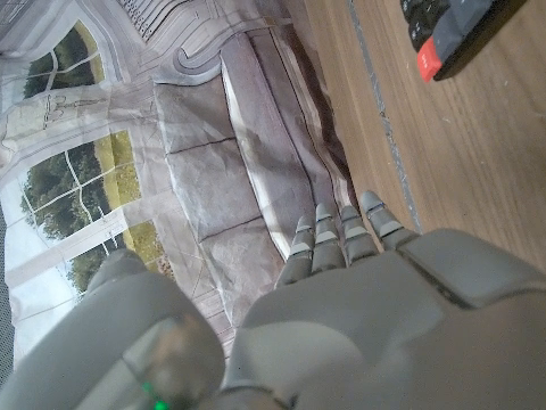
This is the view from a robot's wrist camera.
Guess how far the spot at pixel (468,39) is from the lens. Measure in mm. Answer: The depth is 120 mm.
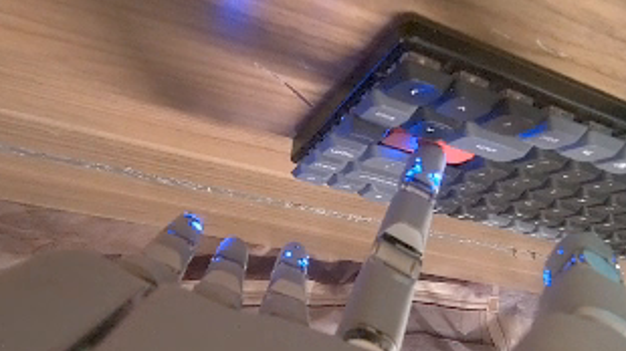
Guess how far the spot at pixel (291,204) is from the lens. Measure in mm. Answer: The depth is 379 mm.
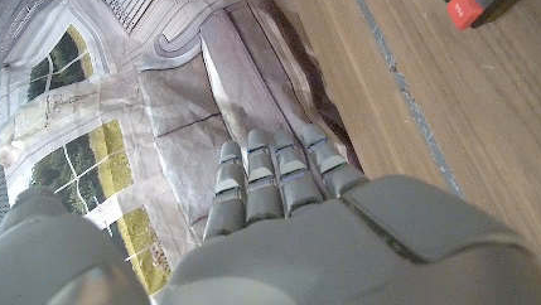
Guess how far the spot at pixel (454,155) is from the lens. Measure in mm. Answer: The depth is 270 mm.
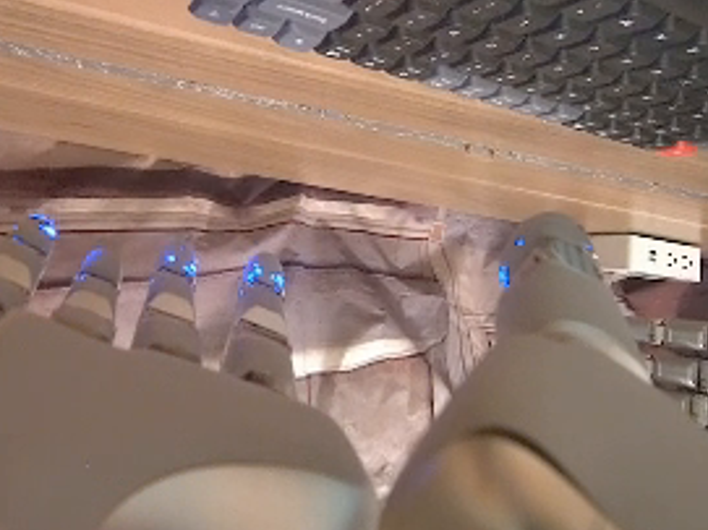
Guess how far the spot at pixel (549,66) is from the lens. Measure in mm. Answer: The depth is 260 mm.
